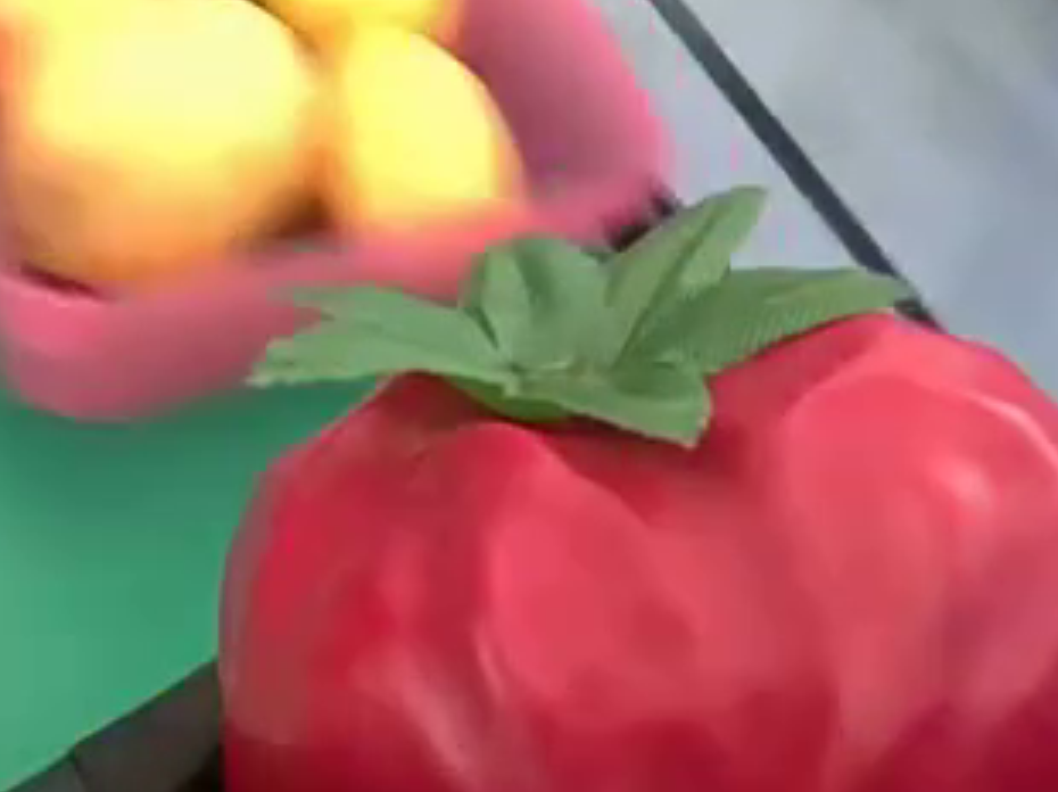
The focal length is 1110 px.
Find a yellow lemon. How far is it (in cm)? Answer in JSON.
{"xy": [418, 141], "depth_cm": 29.7}
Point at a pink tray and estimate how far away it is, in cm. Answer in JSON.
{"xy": [107, 360], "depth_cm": 25.5}
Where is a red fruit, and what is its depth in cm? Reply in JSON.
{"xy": [704, 728], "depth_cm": 6.1}
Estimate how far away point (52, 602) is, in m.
0.263
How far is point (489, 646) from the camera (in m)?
0.063
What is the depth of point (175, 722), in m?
0.080
